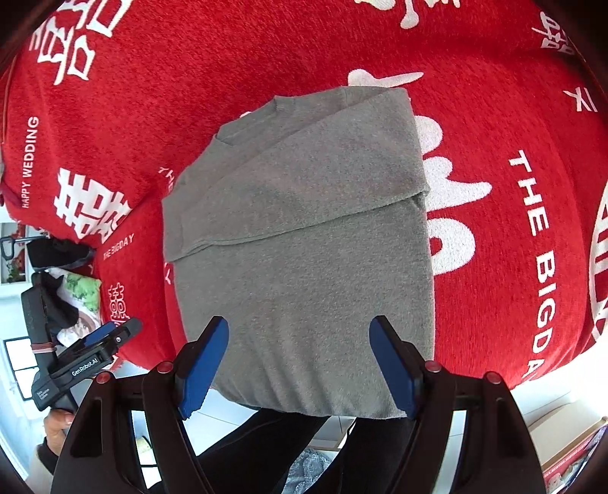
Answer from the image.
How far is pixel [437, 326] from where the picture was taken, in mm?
213 millimetres
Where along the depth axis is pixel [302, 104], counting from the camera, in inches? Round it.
11 inches
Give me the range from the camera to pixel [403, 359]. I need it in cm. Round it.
8 centimetres
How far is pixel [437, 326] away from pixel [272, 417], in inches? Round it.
14 inches
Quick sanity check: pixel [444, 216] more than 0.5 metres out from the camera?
no
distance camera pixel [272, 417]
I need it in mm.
375 millimetres
